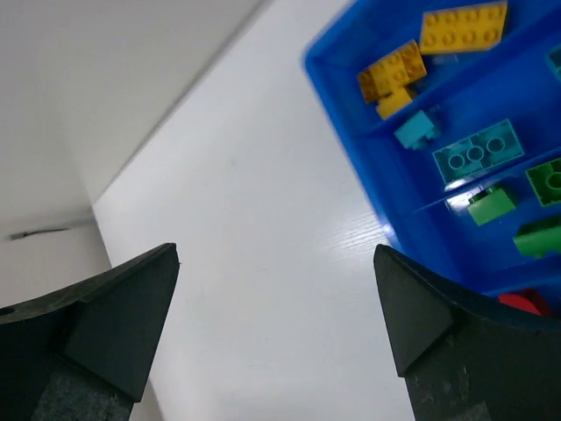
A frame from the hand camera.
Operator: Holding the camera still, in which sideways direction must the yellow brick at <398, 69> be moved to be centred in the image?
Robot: left
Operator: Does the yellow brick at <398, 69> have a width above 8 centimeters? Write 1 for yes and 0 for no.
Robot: 0
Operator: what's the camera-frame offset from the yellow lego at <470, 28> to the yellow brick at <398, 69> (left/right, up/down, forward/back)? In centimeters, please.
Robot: 4.8 left, 1.9 down and 4.0 forward
